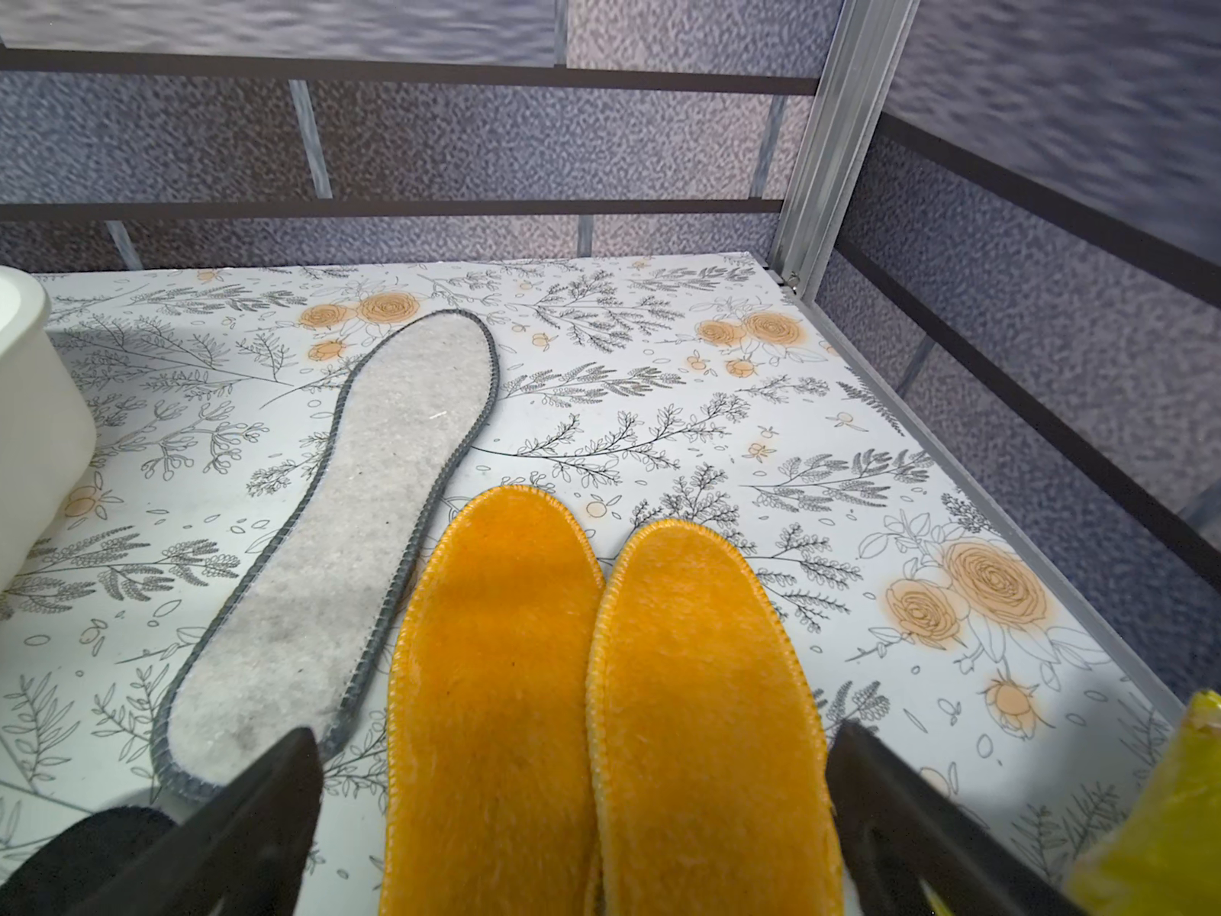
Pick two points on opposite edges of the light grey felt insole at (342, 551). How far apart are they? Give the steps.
Real size ≈ 24.3 cm
Edge pixels: (212, 782), (474, 321)
Size in the image = sqrt((474 - 212)^2 + (782 - 321)^2) = 530 px
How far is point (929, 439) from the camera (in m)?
0.274
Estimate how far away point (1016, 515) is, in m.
0.242
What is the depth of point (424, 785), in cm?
14.6
